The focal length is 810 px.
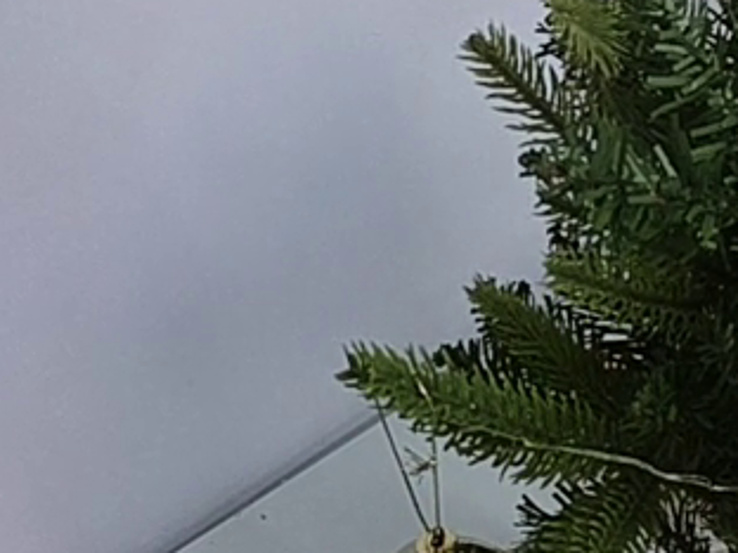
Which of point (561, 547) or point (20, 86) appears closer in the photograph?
point (561, 547)

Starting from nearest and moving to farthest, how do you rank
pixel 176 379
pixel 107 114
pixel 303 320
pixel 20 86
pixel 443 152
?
pixel 20 86 → pixel 107 114 → pixel 176 379 → pixel 303 320 → pixel 443 152

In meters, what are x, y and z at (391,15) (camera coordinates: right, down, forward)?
(0.015, -0.217, 0.649)

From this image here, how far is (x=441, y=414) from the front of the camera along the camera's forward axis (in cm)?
18.8

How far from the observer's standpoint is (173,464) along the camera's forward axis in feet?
2.02

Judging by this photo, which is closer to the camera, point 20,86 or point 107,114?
point 20,86

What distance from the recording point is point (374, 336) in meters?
0.72

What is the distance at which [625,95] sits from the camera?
8.03 inches

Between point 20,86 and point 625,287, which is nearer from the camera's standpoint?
point 625,287

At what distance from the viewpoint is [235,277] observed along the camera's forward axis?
24.33 inches

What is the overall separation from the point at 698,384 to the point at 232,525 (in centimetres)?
50.3

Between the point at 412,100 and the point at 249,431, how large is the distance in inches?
12.24

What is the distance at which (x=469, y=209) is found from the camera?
0.76 metres

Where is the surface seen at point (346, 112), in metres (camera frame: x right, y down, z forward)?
(-0.020, -0.133, 0.645)

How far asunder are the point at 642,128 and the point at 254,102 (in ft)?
1.41

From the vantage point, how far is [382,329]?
2.376ft

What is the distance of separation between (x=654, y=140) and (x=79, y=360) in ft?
1.50

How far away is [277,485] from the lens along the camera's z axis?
681 millimetres

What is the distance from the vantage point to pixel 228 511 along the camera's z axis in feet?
2.17

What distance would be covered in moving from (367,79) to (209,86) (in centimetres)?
14.4

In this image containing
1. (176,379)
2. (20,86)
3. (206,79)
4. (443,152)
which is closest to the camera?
(20,86)

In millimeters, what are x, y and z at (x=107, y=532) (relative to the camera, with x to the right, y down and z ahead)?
(-209, 195, 589)

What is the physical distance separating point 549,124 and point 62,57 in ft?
1.29
